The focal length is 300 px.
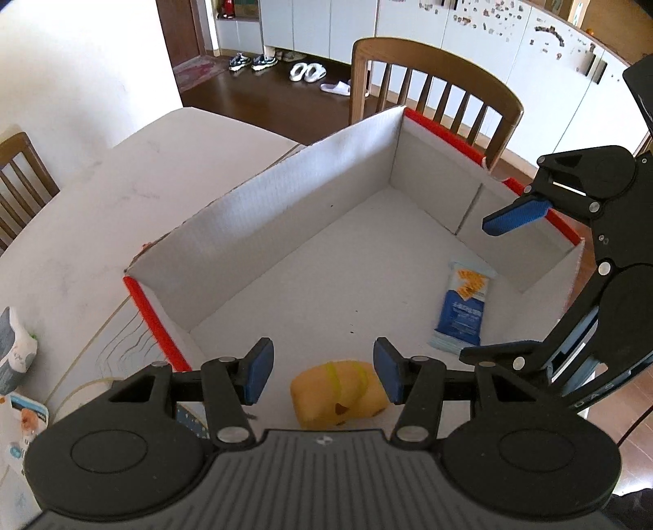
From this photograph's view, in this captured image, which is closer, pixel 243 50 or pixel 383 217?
pixel 383 217

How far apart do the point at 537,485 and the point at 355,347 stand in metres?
0.219

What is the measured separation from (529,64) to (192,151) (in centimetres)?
160.0

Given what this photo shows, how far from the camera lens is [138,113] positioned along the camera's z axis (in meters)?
0.897

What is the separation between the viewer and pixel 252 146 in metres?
0.387

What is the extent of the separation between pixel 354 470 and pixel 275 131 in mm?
1756

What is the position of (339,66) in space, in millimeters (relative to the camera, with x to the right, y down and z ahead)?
(96, -1456, 1839)

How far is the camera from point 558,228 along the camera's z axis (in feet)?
0.662

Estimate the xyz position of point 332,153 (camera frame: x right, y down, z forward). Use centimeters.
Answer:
(0.5, -9.8, 24.2)

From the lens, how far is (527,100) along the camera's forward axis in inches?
46.01

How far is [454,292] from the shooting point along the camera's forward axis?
0.268 metres

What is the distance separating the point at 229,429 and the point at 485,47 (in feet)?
5.834

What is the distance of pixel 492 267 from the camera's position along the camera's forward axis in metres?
0.291

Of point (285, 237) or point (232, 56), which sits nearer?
point (285, 237)

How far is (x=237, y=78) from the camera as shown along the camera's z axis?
192.8cm

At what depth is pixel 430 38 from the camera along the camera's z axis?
1.247 m

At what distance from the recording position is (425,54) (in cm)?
58.8

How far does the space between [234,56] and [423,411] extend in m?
2.951

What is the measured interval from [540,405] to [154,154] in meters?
0.493

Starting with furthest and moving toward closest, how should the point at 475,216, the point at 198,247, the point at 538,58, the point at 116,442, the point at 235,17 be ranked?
the point at 235,17, the point at 538,58, the point at 475,216, the point at 198,247, the point at 116,442

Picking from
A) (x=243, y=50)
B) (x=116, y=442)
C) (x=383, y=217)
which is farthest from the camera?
(x=243, y=50)

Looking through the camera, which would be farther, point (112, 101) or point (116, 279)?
point (112, 101)

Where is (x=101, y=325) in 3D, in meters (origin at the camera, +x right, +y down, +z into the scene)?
(-0.232, 0.056, 0.255)
